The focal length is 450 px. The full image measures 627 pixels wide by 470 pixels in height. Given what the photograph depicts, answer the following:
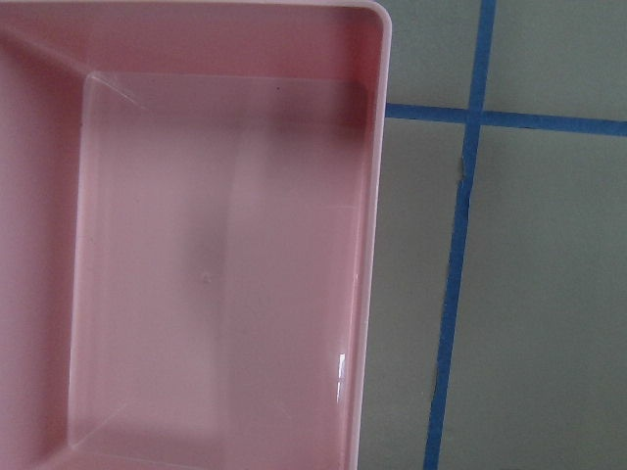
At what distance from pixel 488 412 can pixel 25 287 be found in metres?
0.342

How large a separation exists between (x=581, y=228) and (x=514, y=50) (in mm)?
133

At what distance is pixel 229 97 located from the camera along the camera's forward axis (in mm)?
339

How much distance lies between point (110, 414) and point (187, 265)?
0.137 m

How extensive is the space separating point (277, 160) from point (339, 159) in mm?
46

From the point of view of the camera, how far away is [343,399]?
338 mm

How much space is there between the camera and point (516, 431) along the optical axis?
32.6 cm

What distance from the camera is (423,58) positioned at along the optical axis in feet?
1.063

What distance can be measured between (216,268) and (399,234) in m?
0.140

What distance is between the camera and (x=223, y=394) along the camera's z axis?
349mm

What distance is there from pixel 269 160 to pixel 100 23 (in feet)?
0.449

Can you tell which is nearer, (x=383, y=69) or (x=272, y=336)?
(x=383, y=69)

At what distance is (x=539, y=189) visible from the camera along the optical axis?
318 millimetres

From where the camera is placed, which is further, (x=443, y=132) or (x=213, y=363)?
(x=213, y=363)

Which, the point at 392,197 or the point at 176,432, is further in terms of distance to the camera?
the point at 176,432

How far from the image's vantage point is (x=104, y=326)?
35.8cm

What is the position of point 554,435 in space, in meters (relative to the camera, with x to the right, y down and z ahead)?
(0.171, 0.145, 0.323)

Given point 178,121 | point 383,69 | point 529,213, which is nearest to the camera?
point 383,69

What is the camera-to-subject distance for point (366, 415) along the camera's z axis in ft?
1.110

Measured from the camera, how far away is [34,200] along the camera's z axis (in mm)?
319

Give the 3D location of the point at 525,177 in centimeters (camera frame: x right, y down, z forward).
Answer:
(14.9, -3.9, 31.9)

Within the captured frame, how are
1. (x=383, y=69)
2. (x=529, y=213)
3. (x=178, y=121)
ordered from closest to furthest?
(x=383, y=69) → (x=529, y=213) → (x=178, y=121)

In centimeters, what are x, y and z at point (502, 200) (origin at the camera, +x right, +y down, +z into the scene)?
(13.3, -2.4, 32.2)
